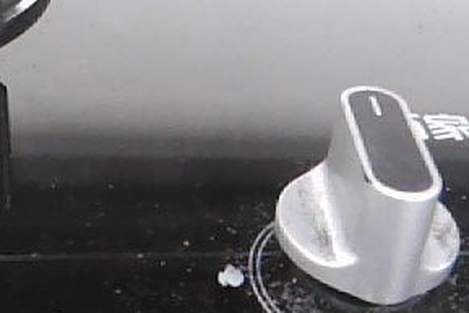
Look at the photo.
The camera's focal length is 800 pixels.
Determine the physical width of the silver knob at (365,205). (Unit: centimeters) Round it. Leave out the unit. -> 4
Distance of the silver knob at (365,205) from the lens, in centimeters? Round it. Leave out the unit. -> 17
